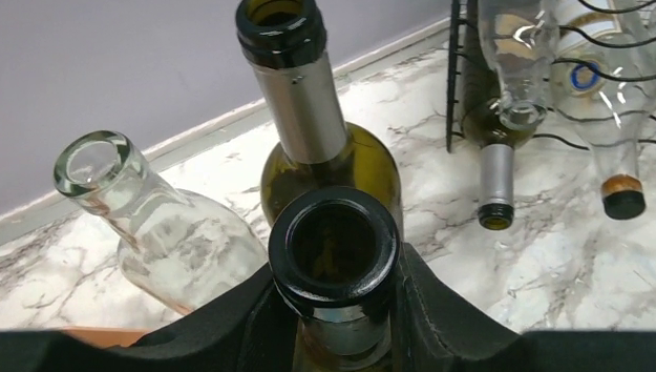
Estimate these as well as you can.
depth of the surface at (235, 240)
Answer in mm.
230 mm from the camera.

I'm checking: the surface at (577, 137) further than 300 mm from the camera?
yes

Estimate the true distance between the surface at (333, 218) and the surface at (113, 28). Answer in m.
It comes to 0.37 m.

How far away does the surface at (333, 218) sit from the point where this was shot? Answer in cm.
The depth is 12 cm.

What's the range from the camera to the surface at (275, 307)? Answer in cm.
The camera is 11 cm from the surface at (275, 307).

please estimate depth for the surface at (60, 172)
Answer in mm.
Depth: 173 mm.

